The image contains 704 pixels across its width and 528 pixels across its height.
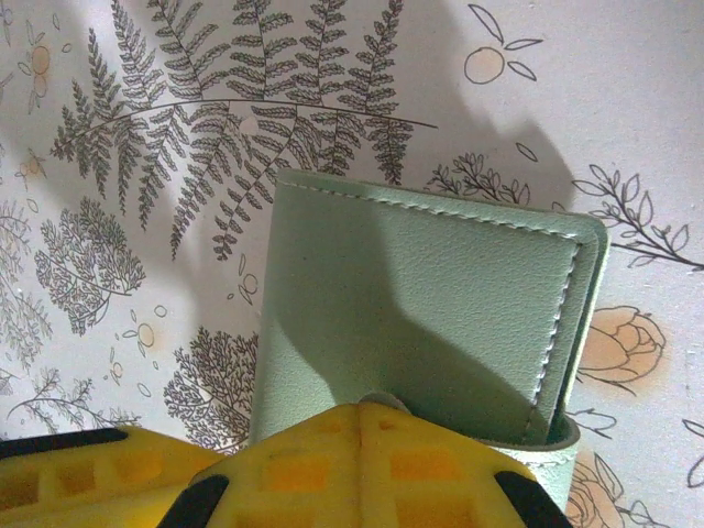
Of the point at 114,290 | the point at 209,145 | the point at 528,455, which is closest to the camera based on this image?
the point at 528,455

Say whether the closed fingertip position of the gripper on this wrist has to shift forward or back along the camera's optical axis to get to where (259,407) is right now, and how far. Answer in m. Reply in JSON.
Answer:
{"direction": "forward", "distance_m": 0.021}

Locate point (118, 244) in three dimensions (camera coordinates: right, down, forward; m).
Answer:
(-0.090, -0.007, 0.163)

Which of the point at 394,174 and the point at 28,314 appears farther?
the point at 28,314

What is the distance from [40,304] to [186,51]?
13.9 cm

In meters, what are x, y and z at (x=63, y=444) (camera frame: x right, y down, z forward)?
(-0.071, 0.044, 0.103)

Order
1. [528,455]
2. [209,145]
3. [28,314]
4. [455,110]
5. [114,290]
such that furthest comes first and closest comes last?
[28,314]
[114,290]
[209,145]
[455,110]
[528,455]

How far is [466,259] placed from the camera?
0.269 ft

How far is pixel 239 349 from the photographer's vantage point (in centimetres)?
13.8

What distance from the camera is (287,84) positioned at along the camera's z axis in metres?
0.118

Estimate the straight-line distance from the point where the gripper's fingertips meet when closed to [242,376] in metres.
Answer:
0.059

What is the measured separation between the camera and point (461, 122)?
0.097m

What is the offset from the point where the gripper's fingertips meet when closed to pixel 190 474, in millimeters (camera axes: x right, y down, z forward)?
(-42, 16, 11)

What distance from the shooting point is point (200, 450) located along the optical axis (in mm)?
113

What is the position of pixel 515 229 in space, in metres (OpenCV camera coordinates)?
(0.029, -0.006, 0.078)

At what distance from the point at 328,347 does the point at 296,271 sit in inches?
0.75

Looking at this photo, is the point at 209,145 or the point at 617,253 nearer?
the point at 617,253

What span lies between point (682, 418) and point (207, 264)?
0.130 m

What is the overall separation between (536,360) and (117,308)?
155 mm

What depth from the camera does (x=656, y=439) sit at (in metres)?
0.086

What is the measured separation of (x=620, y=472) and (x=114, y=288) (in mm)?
172

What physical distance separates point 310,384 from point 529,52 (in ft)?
0.290

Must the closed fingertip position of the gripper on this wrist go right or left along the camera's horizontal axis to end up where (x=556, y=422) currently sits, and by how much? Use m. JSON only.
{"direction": "right", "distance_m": 0.037}

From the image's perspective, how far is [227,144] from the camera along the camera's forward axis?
13.1 cm

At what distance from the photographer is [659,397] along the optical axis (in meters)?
0.085

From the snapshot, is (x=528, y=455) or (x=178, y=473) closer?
(x=528, y=455)

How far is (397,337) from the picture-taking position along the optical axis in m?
0.090
